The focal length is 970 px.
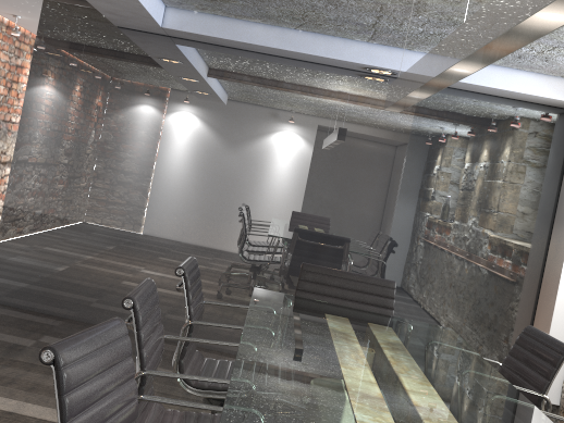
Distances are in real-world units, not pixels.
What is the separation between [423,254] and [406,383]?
3546mm

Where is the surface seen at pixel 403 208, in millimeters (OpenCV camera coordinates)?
(787, -24, 6432)

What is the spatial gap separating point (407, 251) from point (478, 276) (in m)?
0.48

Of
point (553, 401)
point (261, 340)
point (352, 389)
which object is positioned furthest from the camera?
point (553, 401)

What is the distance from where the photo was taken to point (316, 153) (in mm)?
6446

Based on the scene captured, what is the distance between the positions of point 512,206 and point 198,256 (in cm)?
207

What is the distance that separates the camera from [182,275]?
3.60m

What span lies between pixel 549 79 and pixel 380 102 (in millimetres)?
1056

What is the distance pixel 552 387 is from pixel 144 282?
3.81 m

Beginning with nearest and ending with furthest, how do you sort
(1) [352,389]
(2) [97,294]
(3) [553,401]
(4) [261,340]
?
(1) [352,389], (4) [261,340], (3) [553,401], (2) [97,294]

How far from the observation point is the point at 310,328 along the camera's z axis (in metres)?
3.61

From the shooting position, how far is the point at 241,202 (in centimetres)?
646

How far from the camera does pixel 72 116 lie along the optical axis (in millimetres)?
6439

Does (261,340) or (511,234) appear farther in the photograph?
(511,234)

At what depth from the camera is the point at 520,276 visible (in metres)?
6.45

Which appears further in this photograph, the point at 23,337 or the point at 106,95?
the point at 106,95

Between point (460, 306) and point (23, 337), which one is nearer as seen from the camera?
point (23, 337)

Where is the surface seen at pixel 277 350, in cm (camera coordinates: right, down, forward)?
(-2, 43, 303)

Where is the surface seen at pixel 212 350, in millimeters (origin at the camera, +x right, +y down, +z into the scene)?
(-464, 929, 6476)

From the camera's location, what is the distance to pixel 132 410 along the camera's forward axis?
2260 mm

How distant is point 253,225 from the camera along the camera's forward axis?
6465 mm

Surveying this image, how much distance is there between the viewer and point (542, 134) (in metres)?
6.41

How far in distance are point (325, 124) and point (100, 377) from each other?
453 centimetres
